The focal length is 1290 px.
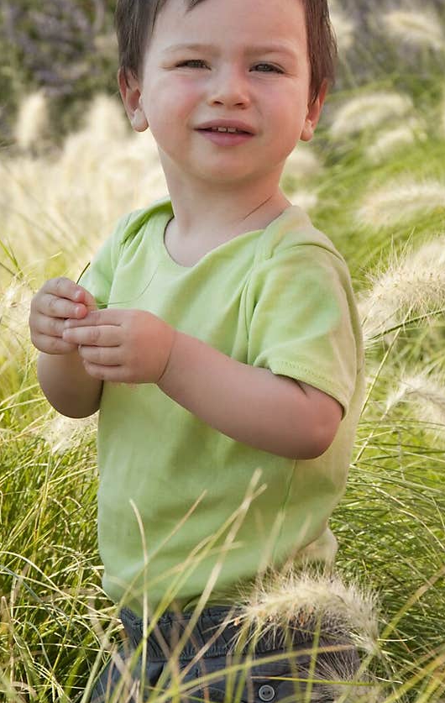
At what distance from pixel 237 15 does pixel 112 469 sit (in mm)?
608

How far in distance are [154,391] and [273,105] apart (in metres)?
0.39

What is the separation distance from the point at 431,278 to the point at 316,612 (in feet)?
1.78

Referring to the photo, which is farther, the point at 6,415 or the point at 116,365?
the point at 6,415

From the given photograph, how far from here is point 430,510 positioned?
6.90ft

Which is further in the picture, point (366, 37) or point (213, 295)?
point (366, 37)

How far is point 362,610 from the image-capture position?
4.88 ft

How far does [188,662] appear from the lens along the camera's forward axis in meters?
1.66

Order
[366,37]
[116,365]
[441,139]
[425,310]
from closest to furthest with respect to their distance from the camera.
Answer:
1. [116,365]
2. [425,310]
3. [441,139]
4. [366,37]

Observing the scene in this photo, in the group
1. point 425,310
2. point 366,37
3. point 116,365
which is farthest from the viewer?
point 366,37

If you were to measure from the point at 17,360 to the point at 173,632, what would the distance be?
1125 mm

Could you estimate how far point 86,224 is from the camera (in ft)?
11.9

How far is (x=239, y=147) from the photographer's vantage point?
1622mm

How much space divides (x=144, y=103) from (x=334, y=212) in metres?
2.41

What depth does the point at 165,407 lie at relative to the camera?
1.67m

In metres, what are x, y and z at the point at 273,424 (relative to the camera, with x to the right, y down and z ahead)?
(0.06, 0.09, 1.51)

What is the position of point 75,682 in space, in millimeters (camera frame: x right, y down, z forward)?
(-233, 525, 2026)

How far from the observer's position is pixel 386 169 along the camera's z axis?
13.0 feet

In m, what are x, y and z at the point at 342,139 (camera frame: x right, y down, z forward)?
(0.44, -0.78, 4.85)

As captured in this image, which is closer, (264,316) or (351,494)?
(264,316)

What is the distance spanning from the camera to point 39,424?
227cm

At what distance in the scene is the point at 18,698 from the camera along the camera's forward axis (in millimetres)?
1540

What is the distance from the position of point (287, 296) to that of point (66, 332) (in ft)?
0.88
